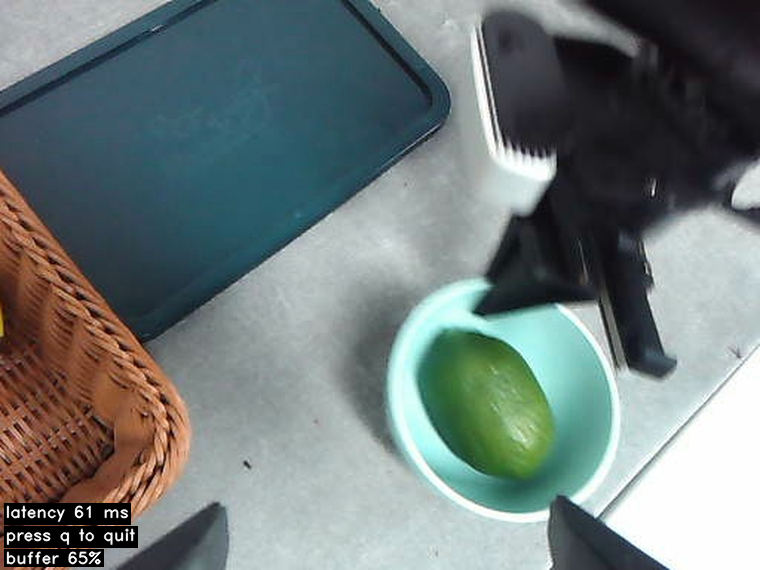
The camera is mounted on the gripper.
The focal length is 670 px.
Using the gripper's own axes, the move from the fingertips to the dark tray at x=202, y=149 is 113 millimeters to the left, 46 millimeters up and 315 millimeters forward.
